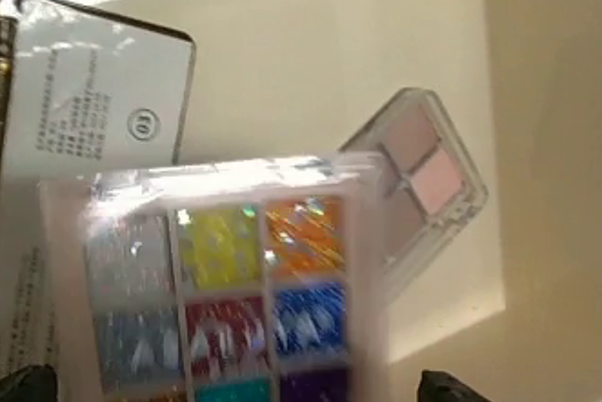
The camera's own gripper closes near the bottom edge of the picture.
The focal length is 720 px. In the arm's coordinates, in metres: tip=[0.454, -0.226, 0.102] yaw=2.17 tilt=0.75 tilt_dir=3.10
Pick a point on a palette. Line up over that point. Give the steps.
Palette: pixel (431, 186)
Going straight down, the gripper lands at: (116, 290)
Error right in the image ≈ 0.113 m
Error up in the image ≈ 0.024 m
Image right, in the arm's axes = (cos(yaw), sin(yaw)) = (cos(2.17), sin(2.17)) = (-0.564, 0.826)
Image up, in the arm's axes = (-sin(yaw), cos(yaw)) = (-0.826, -0.564)
Move = error right * image right + error up * image up = 0.113 * (-0.564, 0.826) + 0.024 * (-0.826, -0.564) = (-0.084, 0.080) m
Target = tip + move = (0.454, -0.226) + (-0.084, 0.080) = (0.370, -0.146) m
Length of the move = sqrt((-0.084)^2 + 0.080^2) = 0.116 m
Lined up already (within 0.02 m)? 0.116 >= 0.02, so no
